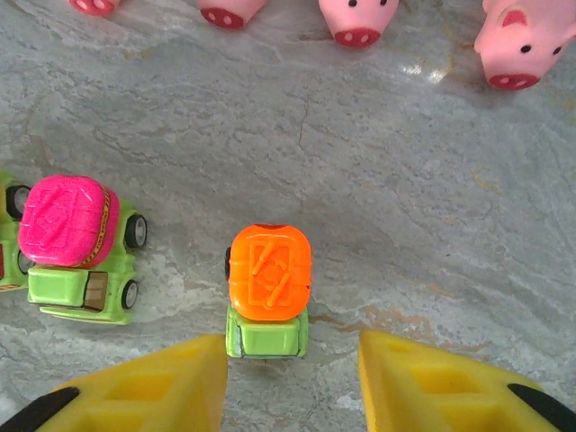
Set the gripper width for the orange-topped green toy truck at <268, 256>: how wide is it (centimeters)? 2.4 cm
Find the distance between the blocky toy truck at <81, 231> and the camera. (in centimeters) 10.8 cm
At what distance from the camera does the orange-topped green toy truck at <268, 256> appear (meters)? 0.104 m
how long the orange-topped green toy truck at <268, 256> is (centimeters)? 4.1 cm
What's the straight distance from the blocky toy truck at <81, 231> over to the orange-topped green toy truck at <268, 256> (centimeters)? 5.9 cm
